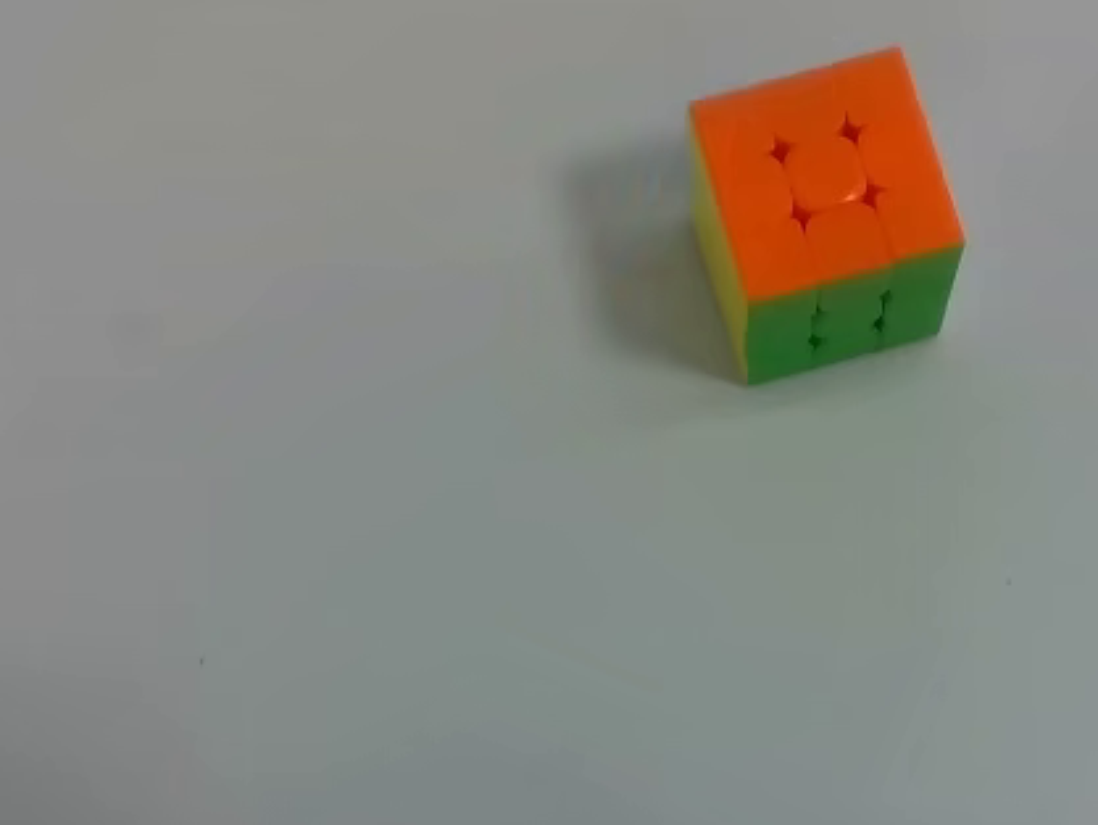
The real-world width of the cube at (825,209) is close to 6.3cm.
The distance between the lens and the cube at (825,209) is 37.9cm.
